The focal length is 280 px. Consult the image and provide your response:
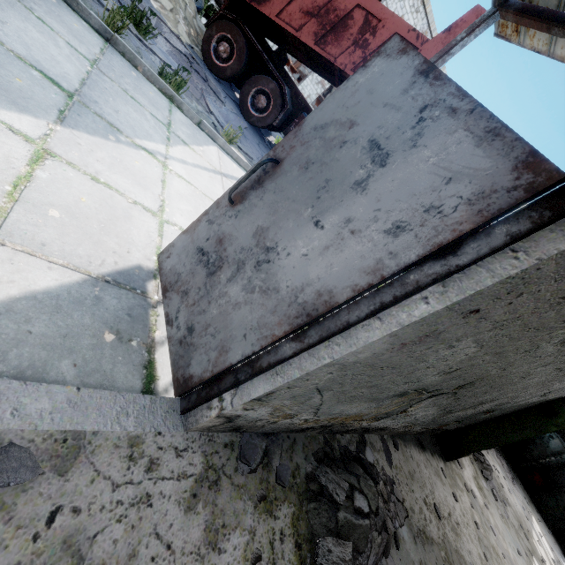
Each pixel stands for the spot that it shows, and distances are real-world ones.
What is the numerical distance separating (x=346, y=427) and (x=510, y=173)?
8.73ft

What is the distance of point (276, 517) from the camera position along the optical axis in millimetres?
1947

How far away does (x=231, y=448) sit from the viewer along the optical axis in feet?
6.42

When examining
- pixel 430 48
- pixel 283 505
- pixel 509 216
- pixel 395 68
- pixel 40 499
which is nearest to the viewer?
pixel 509 216

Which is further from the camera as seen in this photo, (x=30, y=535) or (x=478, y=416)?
(x=478, y=416)

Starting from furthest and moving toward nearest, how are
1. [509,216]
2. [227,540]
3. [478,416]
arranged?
[478,416], [227,540], [509,216]

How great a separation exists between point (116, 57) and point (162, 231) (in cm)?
308

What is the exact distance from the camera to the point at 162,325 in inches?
85.3

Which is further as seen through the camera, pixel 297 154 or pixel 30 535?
pixel 297 154

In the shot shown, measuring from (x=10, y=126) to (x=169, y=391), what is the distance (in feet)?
7.24

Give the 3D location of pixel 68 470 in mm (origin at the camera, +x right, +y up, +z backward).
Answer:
(-938, -822, -1237)

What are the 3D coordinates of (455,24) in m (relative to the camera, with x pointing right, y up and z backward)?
(3.97, 5.94, -6.50)

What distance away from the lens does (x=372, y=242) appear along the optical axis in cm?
130

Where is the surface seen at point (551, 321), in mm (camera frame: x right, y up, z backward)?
(1463, -214, -1537)

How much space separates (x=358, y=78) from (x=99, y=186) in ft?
7.12

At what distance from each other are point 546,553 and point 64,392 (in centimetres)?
1573

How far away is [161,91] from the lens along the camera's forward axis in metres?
4.51

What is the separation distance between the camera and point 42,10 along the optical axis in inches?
123

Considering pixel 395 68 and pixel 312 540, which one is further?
pixel 312 540

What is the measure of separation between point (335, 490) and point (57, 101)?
13.7ft

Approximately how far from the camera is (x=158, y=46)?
5.64 metres

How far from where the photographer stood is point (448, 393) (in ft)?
8.46

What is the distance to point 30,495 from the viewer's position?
1.11 metres
